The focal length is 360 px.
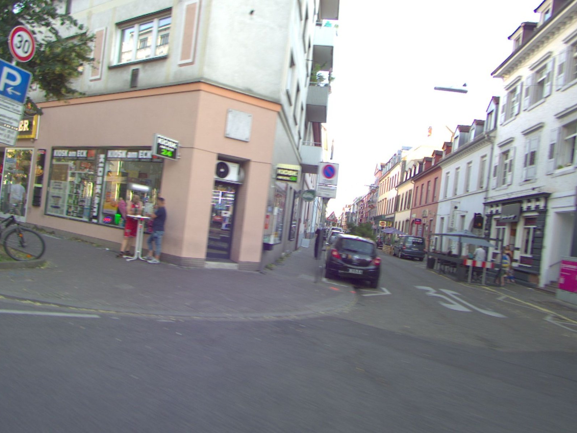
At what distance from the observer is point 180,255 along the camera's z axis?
8905 mm

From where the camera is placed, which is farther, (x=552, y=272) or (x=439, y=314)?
(x=552, y=272)

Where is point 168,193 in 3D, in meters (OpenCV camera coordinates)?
(-3.14, -0.58, 9.26)

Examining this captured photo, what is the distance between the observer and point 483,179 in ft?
80.9

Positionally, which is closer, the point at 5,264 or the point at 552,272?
the point at 5,264

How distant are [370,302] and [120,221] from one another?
23.8 ft

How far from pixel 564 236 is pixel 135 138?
58.4 feet

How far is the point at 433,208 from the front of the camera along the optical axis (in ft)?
114

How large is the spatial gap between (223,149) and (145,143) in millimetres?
2399

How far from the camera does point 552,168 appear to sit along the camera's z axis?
54.7 feet

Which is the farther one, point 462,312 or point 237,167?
point 237,167

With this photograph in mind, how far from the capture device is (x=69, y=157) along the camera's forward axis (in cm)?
1175

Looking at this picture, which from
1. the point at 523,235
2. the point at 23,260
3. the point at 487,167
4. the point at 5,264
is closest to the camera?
the point at 5,264

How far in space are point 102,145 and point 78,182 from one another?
5.91 ft

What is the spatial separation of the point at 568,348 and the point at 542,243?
462 inches

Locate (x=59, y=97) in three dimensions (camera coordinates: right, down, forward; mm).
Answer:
(-5336, -2652, 8220)

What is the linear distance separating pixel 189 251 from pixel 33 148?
858 cm

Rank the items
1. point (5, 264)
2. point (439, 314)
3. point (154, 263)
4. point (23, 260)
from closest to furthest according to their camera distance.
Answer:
point (5, 264), point (23, 260), point (439, 314), point (154, 263)

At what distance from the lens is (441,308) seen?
29.6 ft

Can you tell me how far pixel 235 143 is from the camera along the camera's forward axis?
935cm

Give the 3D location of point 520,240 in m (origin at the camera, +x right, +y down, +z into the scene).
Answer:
(12.02, 1.21, 18.79)

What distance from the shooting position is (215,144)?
359 inches

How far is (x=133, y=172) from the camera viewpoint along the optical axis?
600 inches
